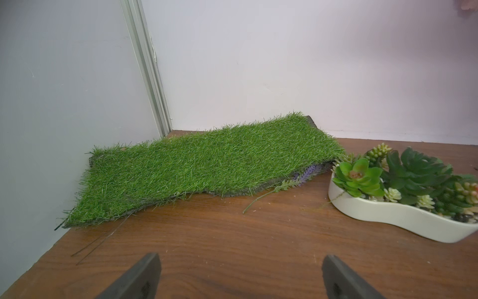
### How far is the fingertip position from the white succulent planter at [435, 227] in cm?
26.8cm.

